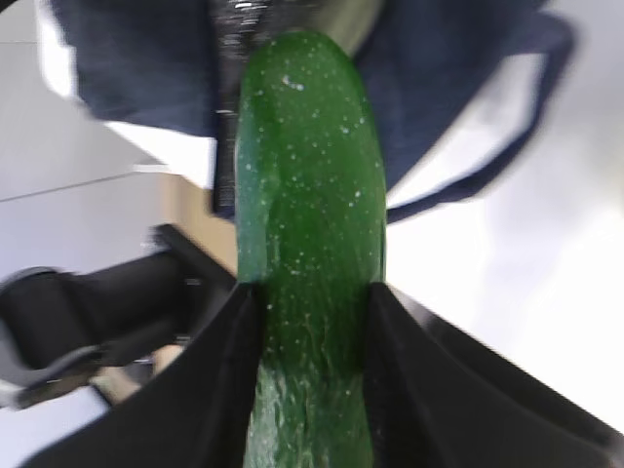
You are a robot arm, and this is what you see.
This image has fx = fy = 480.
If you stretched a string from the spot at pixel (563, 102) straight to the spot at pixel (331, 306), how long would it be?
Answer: 22.3 cm
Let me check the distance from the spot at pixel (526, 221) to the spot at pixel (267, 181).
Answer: 23.2 cm
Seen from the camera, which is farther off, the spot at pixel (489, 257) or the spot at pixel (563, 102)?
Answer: The spot at pixel (489, 257)
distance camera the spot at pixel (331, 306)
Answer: 11.1 cm
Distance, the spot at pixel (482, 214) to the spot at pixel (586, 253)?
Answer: 6.3 cm
